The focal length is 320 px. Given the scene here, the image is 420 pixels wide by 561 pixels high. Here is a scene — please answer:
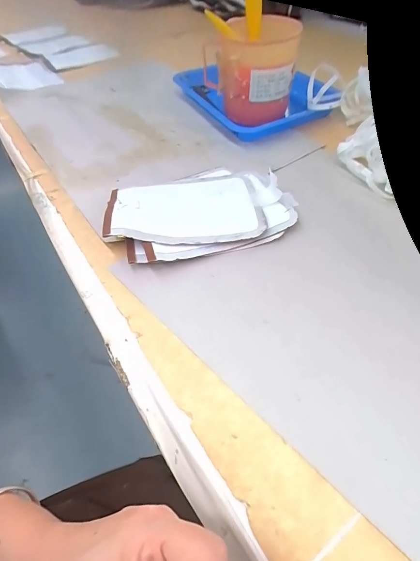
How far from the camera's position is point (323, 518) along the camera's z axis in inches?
8.48

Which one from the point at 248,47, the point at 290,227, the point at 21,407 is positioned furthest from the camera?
the point at 21,407

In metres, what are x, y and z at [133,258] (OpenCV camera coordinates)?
(-0.083, -0.023, 0.350)

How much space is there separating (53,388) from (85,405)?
0.195 m

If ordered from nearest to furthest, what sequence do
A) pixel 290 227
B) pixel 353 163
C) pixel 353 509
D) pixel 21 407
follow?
pixel 353 509
pixel 290 227
pixel 353 163
pixel 21 407

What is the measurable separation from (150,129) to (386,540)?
591 mm

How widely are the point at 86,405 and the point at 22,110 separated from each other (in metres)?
1.528

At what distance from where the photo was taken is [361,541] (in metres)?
0.207

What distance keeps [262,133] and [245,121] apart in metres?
0.045

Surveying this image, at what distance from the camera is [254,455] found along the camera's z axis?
0.784ft

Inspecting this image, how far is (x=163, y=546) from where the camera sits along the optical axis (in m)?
0.163

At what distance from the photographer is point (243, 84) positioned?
0.486 m

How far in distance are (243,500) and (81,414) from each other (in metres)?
1.769

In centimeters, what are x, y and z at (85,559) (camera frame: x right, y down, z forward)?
(-6.2, 14.0, 16.2)

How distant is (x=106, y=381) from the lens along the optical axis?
1.771 m

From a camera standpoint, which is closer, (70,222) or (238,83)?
(70,222)

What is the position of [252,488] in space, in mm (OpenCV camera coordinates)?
(30, 146, 227)

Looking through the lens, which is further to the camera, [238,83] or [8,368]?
[8,368]

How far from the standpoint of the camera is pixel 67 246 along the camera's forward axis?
0.378 meters

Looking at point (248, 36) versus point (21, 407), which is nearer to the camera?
point (248, 36)

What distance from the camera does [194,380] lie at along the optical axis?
0.277m

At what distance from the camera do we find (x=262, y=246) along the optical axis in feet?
1.188

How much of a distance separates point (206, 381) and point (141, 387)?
0.058 m
